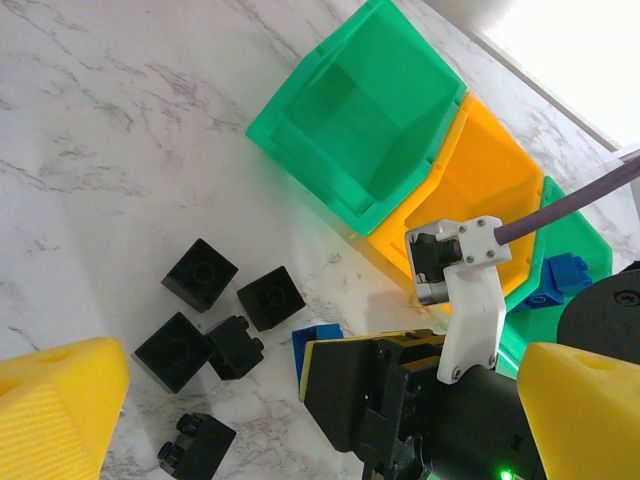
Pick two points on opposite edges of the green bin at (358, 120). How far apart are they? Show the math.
Real size ≈ 11.9 cm
Edges: (306, 57), (430, 166)
Size in pixels = √((430 − 306)² + (166 − 57)²) = 165 px
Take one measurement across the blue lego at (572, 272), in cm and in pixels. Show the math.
Real size ≈ 3.0 cm
Edges: (554, 279), (587, 268)
Size in pixels = √((587 − 554)² + (279 − 268)²) = 35 px
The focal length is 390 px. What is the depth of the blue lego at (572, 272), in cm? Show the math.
Distance = focal length × real size ÷ size in pixels = 390 × 3.0 ÷ 35 = 33.4 cm
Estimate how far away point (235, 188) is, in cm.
29.3
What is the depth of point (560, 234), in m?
0.42
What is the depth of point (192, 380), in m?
0.23
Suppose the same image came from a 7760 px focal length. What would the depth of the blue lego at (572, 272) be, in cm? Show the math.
Distance = focal length × real size ÷ size in pixels = 7760 × 3.0 ÷ 35 = 665.1 cm
